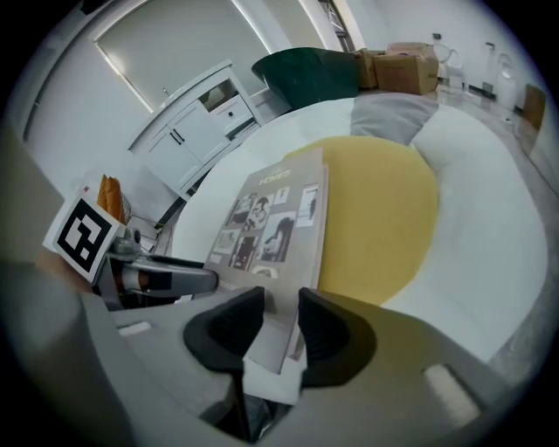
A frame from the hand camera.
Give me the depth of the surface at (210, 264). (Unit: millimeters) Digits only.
155
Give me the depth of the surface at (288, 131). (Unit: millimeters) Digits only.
402
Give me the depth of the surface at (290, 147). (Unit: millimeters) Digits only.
346
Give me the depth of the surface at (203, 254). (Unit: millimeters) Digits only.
253
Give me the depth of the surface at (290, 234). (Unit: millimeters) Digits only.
126
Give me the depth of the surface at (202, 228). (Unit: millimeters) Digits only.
300
